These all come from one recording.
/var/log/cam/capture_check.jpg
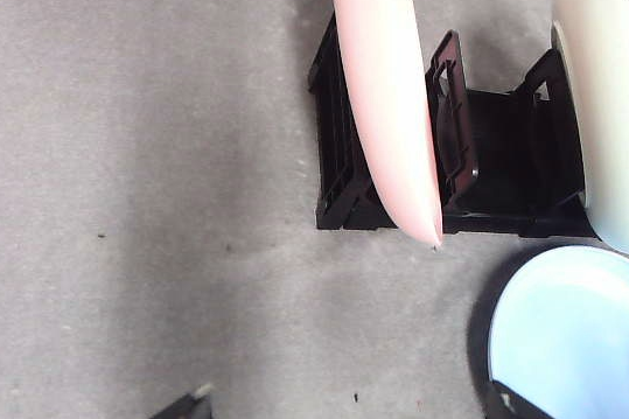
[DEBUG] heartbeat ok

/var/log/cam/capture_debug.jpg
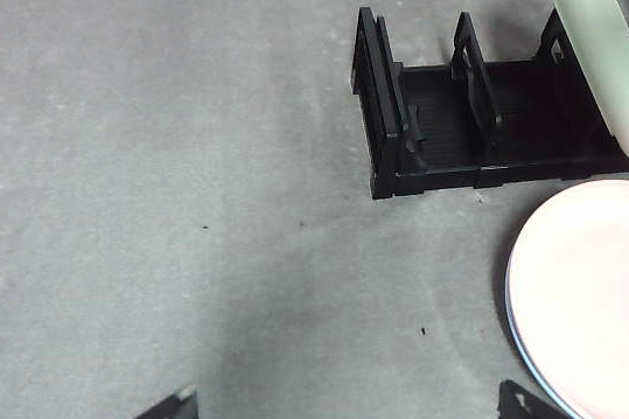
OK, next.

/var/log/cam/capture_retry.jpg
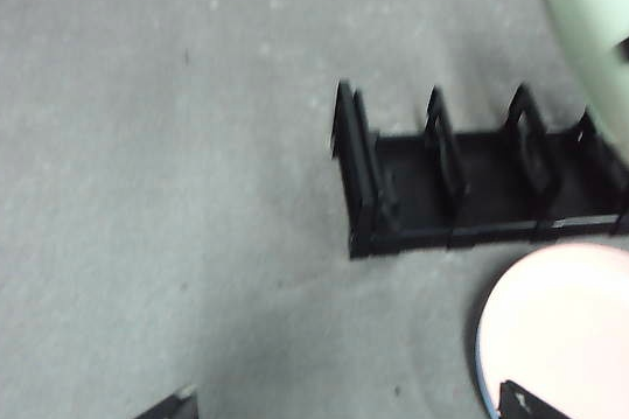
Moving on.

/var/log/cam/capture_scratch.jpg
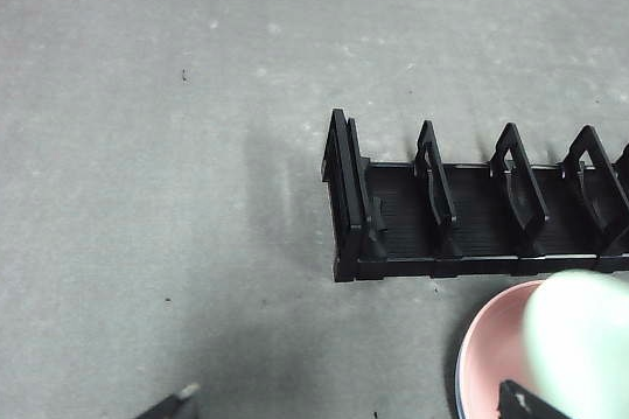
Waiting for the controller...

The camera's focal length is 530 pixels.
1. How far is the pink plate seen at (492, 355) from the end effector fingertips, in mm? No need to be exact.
310 mm
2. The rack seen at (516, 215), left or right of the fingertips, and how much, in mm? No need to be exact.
145 mm to the right
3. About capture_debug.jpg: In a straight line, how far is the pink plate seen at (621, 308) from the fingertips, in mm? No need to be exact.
334 mm
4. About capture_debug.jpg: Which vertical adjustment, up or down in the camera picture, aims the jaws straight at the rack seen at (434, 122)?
up
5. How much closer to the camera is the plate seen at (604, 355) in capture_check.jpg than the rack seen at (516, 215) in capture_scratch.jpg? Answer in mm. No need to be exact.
74 mm
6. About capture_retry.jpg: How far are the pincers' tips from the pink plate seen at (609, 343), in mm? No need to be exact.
359 mm
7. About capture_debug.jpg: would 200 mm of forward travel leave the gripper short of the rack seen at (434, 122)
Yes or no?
yes
